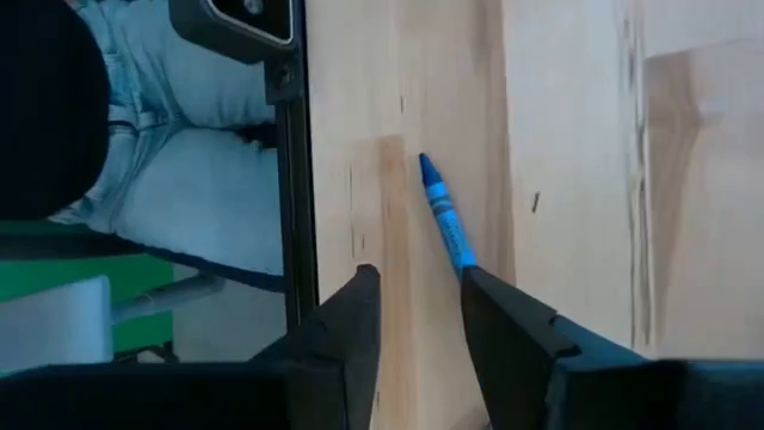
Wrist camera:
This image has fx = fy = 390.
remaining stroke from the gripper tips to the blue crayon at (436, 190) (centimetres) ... 5.4
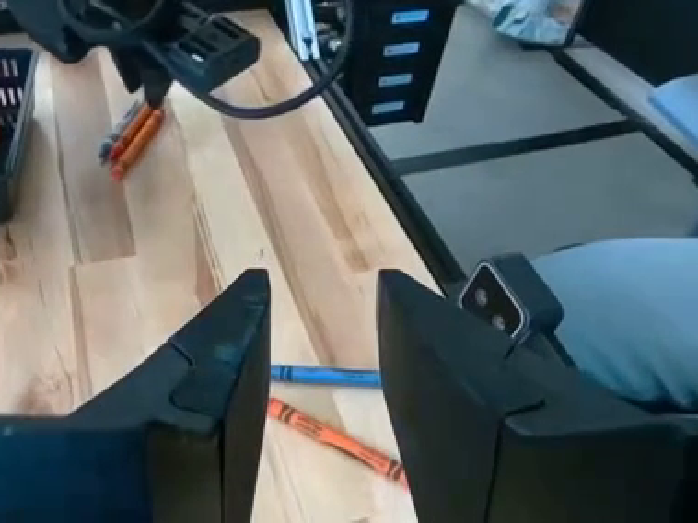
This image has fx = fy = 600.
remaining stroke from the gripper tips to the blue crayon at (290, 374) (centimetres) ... 18.1
